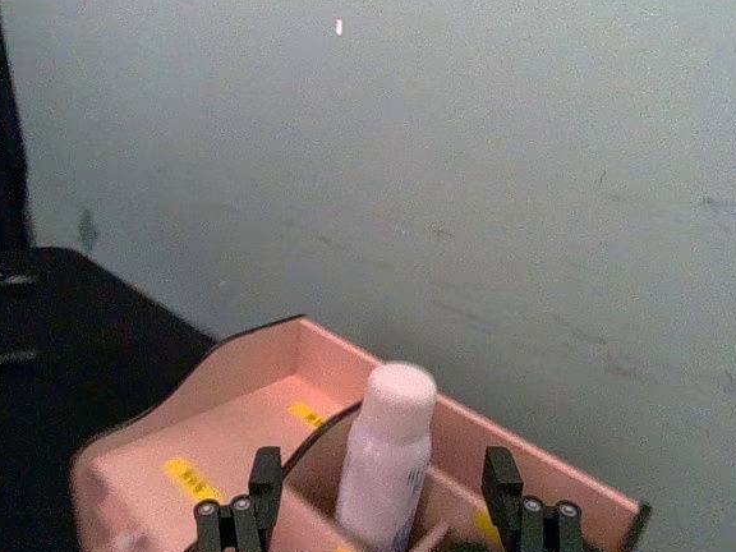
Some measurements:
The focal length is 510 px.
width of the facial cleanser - 4 cm
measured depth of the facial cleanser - 25 cm
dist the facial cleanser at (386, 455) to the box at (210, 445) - 15 cm
